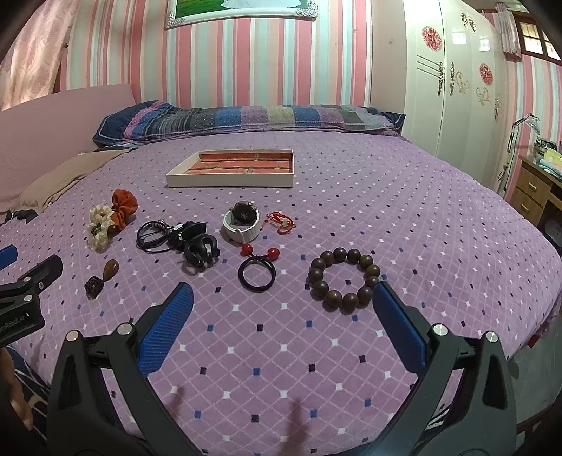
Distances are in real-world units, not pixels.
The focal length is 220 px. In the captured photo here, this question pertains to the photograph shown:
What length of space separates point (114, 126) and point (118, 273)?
1510mm

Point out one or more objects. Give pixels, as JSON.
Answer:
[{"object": "bead bracelet", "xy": [344, 277]}, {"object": "wooden desk", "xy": [534, 189]}, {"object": "white wardrobe", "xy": [457, 81]}]

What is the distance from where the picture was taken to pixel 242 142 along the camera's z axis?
3.138ft

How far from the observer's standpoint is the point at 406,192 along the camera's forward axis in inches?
19.90

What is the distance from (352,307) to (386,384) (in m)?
0.101

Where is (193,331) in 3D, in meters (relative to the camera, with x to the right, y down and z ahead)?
(-0.095, 0.119, 0.203)

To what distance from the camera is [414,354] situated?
6.0 cm

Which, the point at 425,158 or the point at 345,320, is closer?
the point at 345,320

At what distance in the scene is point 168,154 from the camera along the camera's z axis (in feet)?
2.742

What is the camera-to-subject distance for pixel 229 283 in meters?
0.256

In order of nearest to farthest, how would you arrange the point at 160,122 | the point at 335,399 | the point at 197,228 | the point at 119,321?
the point at 335,399 < the point at 119,321 < the point at 197,228 < the point at 160,122

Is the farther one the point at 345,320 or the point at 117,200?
the point at 117,200

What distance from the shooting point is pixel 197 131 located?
118.2 cm

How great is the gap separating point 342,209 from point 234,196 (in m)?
0.231

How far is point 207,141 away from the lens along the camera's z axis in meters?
1.036

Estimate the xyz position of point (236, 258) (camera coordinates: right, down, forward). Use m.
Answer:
(-0.062, 0.049, 0.295)

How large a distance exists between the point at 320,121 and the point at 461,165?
1453mm

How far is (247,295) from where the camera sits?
0.796 feet
